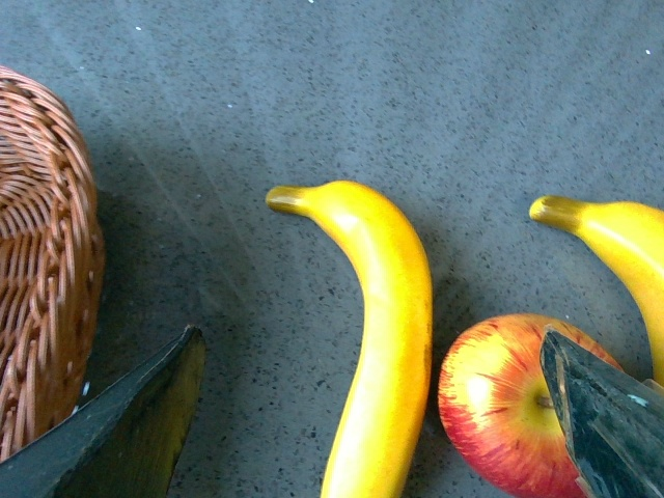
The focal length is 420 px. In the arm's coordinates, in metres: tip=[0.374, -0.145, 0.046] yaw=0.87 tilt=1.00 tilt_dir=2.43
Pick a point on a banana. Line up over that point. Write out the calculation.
Banana: pixel (379, 430)
Going straight down, the gripper lands at: (342, 400)
Offset right in the picture ~ 0.015 m
Offset up in the picture ~ -0.013 m
Picture right, in the arm's axes = (cos(yaw), sin(yaw)) = (cos(0.87), sin(0.87)) = (0.645, 0.764)
Picture up, in the arm's axes = (-sin(yaw), cos(yaw)) = (-0.764, 0.645)
Move = offset right * picture right + offset up * picture up = 0.015 * (0.645, 0.764) + (-0.013) * (-0.764, 0.645) = (0.020, 0.003) m
New position = tip + move = (0.374, -0.145) + (0.020, 0.003) = (0.394, -0.142) m
Length of the move = sqrt(0.020**2 + 0.003**2) = 0.02022 m
Lined up already (within 0.02 m)? 0.02022 >= 0.02, so no
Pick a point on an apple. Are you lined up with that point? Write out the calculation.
Apple: pixel (499, 419)
Going straight down, the gripper lands at: (342, 400)
Offset right in the picture ~ 0.056 m
Offset up in the picture ~ -0.012 m
Picture right, in the arm's axes = (cos(yaw), sin(yaw)) = (cos(0.87), sin(0.87)) = (0.645, 0.764)
Picture up, in the arm's axes = (-sin(yaw), cos(yaw)) = (-0.764, 0.645)
Move = offset right * picture right + offset up * picture up = 0.056 * (0.645, 0.764) + (-0.012) * (-0.764, 0.645) = (0.045, 0.035) m
New position = tip + move = (0.374, -0.145) + (0.045, 0.035) = (0.419, -0.110) m
Length of the move = sqrt(0.045**2 + 0.035**2) = 0.057 m
Lined up (within 0.02 m)? 0.057 >= 0.02, so no
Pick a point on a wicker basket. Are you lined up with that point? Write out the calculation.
Wicker basket: pixel (52, 243)
Going straight down, the gripper lands at: (342, 400)
Offset right in the picture ~ -0.124 m
Offset up in the picture ~ 0.054 m
Picture right, in the arm's axes = (cos(yaw), sin(yaw)) = (cos(0.87), sin(0.87)) = (0.645, 0.764)
Picture up, in the arm's axes = (-sin(yaw), cos(yaw)) = (-0.764, 0.645)
Move = offset right * picture right + offset up * picture up = -0.124 * (0.645, 0.764) + 0.054 * (-0.764, 0.645) = (-0.121, -0.060) m
New position = tip + move = (0.374, -0.145) + (-0.121, -0.060) = (0.253, -0.205) m
Length of the move = sqrt((-0.121)**2 + (-0.060)**2) = 0.135 m
Lined up (within 0.02 m)? 0.135 >= 0.02, so no
